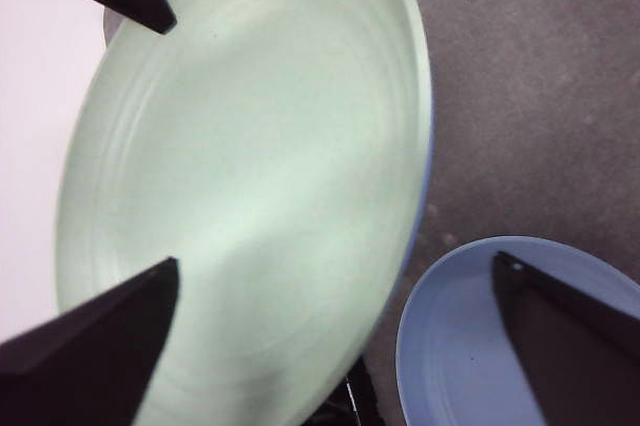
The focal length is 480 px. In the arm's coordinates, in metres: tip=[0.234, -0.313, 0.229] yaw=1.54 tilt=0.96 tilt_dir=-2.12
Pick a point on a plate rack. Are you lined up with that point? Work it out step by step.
Plate rack: pixel (344, 408)
Going straight down, the gripper lands at: (354, 268)
Error right in the picture ≈ -0.211 m
Error up in the picture ≈ -0.154 m
Picture right, in the arm's axes = (cos(yaw), sin(yaw)) = (cos(1.54), sin(1.54)) = (0.031, 1.000)
Picture up, in the arm's axes = (-sin(yaw), cos(yaw)) = (-1.000, 0.031)
Move = error right × picture right + error up × picture up = -0.211 × (0.031, 1.000) + (-0.154) × (-1.000, 0.031) = (0.147, -0.216) m
Target = tip + move = (0.234, -0.313) + (0.147, -0.216) = (0.381, -0.529) m
Distance to move = √(0.147² + (-0.216)²) = 0.261 m
Lined up (within 0.02 m)? 0.261 ≥ 0.02, so no
